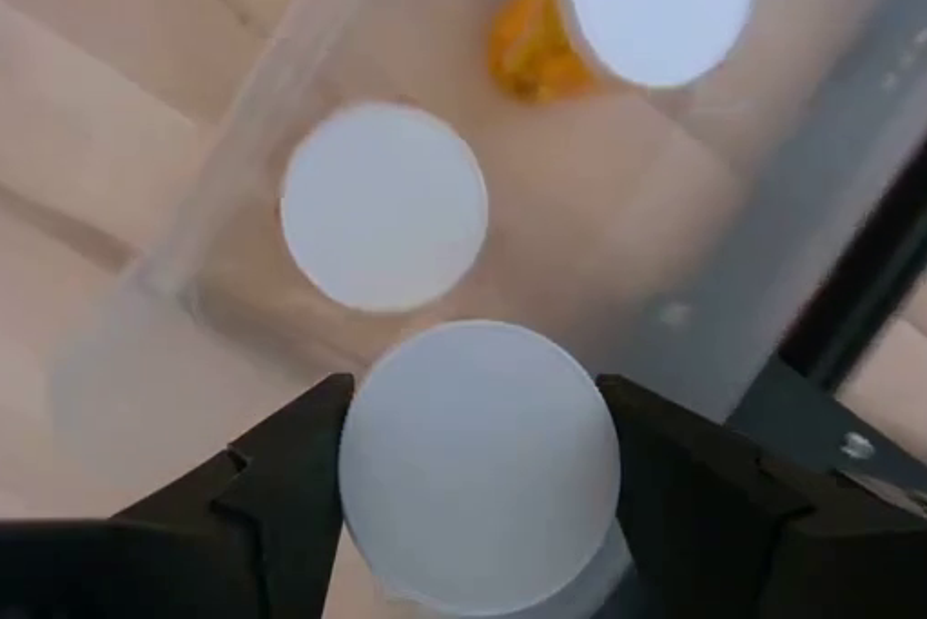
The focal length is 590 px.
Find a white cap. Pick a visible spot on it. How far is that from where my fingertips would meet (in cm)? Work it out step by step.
Where the fingertips would meet: at (483, 398), depth ≈ 10.9 cm
White cap: at (383, 195), depth ≈ 12.5 cm
Ahead = object depth − fingertip depth = 12.5 − 10.9 = 1.6 cm
Right of the fingertips ≈ -1.9 cm
Down from the fingertips ≈ -4.0 cm
Straight-line distance = √(ahead² + right² + down²) = √(1.6² + (-1.9)² + (-4.0)²) = 4.7 cm
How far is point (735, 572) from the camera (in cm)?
6.7
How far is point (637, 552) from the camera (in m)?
0.090
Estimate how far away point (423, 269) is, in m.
0.130
